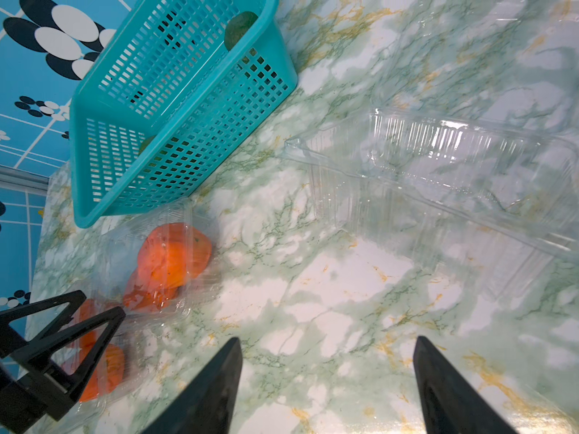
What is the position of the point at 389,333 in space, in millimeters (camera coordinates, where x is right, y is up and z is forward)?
(90, -97, 209)

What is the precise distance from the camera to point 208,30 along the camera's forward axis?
40.9cm

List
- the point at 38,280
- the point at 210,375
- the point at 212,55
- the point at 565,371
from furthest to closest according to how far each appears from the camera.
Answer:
the point at 38,280
the point at 212,55
the point at 565,371
the point at 210,375

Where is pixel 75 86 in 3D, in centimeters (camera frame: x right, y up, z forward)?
(-44.3, 25.5, 56.8)

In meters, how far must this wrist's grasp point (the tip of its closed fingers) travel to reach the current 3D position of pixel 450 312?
0.15

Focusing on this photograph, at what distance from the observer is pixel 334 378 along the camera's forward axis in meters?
0.23

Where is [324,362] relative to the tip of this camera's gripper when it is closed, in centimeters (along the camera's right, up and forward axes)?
(2.2, -8.2, 14.0)

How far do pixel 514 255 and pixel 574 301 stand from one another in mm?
44

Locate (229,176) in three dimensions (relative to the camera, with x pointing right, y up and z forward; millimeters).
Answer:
(-82, 55, 358)

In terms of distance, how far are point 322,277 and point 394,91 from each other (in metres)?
0.20

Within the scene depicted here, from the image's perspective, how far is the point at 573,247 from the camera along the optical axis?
153mm

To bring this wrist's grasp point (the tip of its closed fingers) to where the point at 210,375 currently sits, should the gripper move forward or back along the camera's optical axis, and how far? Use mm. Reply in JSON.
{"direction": "back", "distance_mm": 18}

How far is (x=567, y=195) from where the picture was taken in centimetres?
16.0

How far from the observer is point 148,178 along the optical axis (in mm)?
336

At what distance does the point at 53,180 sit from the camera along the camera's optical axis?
2.425 ft

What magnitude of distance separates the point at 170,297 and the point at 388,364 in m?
0.26

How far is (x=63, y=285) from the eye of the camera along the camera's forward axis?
0.54m

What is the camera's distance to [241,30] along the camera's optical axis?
300 millimetres

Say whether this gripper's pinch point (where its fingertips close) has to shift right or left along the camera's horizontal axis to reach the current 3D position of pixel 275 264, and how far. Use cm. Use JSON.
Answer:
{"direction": "left", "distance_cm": 2.7}

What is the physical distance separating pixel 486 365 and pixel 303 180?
9.12 inches

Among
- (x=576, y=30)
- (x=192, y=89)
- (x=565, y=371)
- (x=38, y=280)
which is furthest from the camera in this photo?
(x=38, y=280)

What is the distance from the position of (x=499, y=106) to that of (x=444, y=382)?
0.782 feet

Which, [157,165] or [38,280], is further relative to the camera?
[38,280]

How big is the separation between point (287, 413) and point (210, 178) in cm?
29.5

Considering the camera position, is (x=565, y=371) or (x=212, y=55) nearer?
(x=565, y=371)

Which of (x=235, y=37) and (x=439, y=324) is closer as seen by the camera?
(x=439, y=324)

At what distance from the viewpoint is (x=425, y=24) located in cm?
24.8
